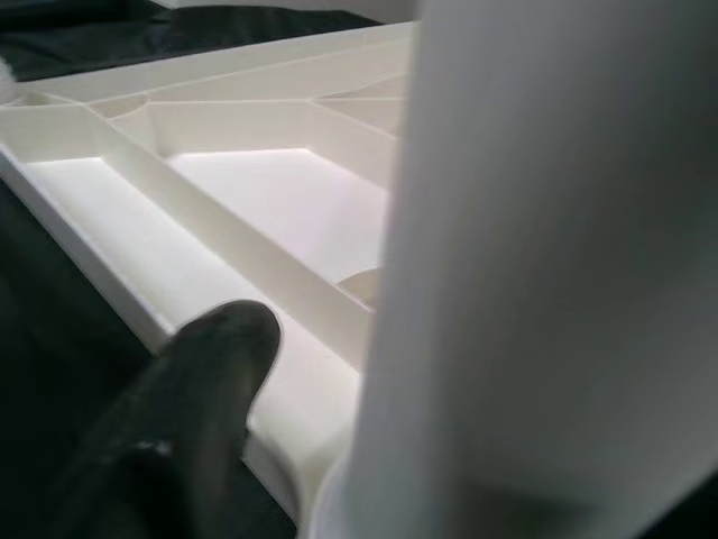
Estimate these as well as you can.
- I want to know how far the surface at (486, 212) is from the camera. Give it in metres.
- The surface at (486, 212) lies at roughly 0.078 m from the camera.
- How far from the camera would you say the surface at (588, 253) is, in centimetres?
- In this image, the depth of the surface at (588, 253) is roughly 6.3 cm.
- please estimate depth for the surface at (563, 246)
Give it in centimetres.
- From the viewpoint of this photo, the surface at (563, 246) is 6.4 cm away.
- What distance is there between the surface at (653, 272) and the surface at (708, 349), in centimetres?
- The distance from the surface at (653, 272) to the surface at (708, 349) is 1.8 cm.
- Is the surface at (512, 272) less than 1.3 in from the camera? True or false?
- False.
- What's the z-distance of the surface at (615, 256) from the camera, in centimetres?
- The surface at (615, 256) has a depth from the camera of 6.1 cm.
